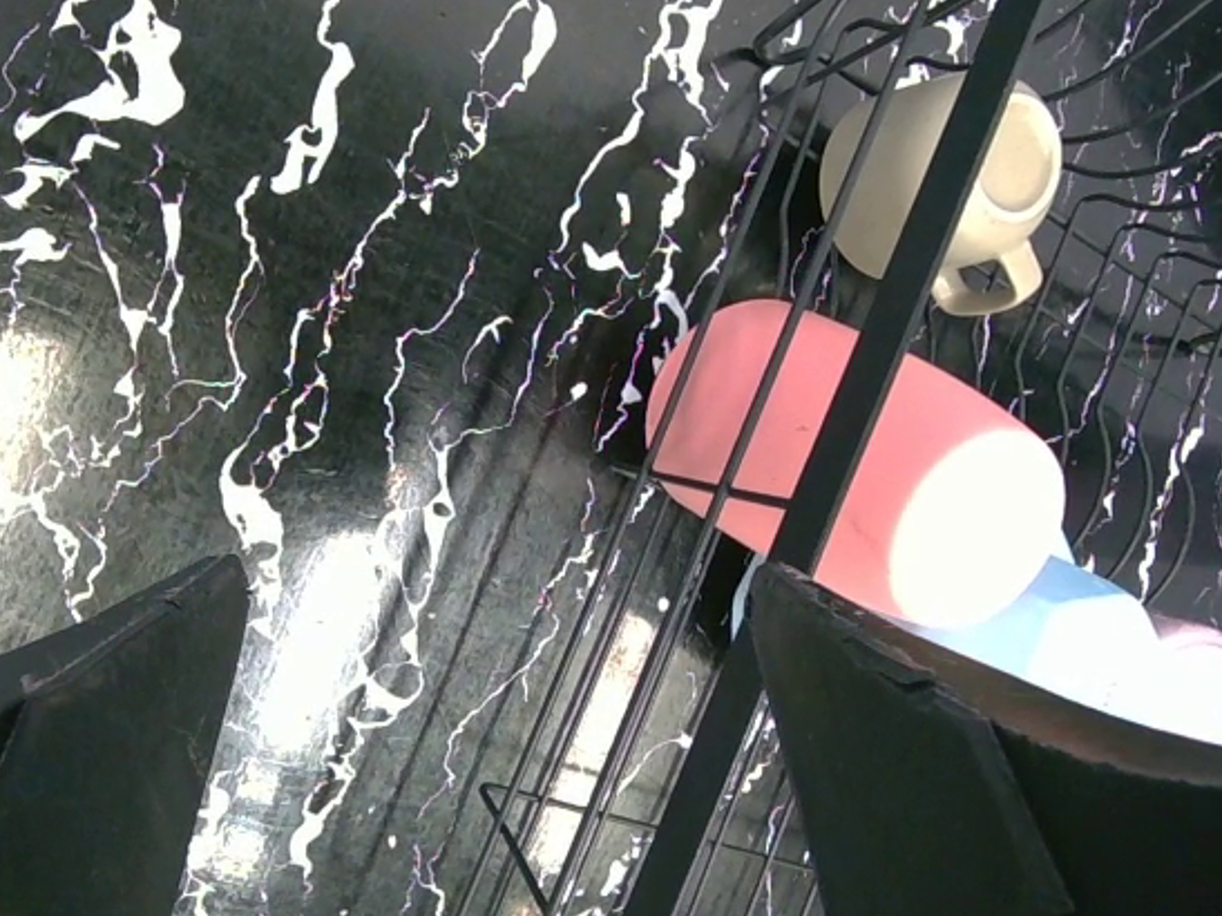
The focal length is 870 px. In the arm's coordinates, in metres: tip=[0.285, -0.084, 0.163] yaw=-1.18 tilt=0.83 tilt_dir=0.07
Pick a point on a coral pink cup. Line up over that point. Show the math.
Coral pink cup: at (894, 488)
Where the gripper would land: (357, 484)
Error right in the picture ≈ 0.103 m
Error up in the picture ≈ 0.011 m
Picture right, in the arm's axes = (cos(yaw), sin(yaw)) = (cos(-1.18), sin(-1.18)) = (0.381, -0.925)
Picture up, in the arm's axes = (-sin(yaw), cos(yaw)) = (0.925, 0.381)
Move = error right × picture right + error up × picture up = 0.103 × (0.381, -0.925) + 0.011 × (0.925, 0.381) = (0.049, -0.091) m
Target = tip + move = (0.285, -0.084) + (0.049, -0.091) = (0.334, -0.175) m
Length of the move = √(0.049² + (-0.091)²) = 0.103 m
Already lined up (within 0.02 m)? 0.103 ≥ 0.02, so no
